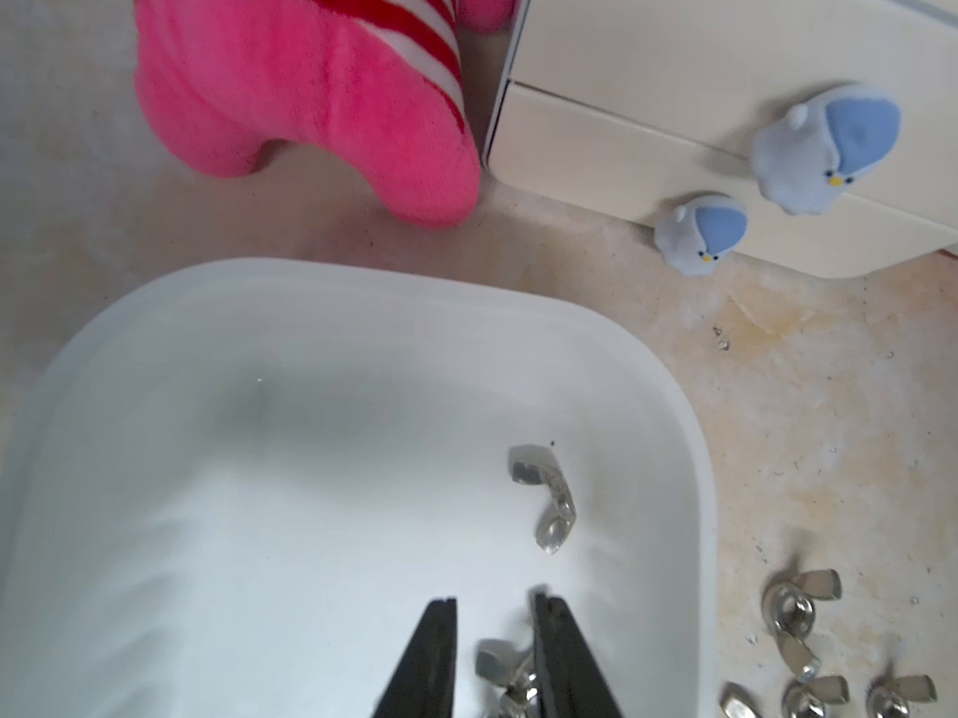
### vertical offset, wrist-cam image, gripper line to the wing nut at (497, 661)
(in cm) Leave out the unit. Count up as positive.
-7.8

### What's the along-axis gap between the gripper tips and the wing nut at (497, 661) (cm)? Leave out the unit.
4.0

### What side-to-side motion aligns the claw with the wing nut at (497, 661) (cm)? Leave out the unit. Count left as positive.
0.4

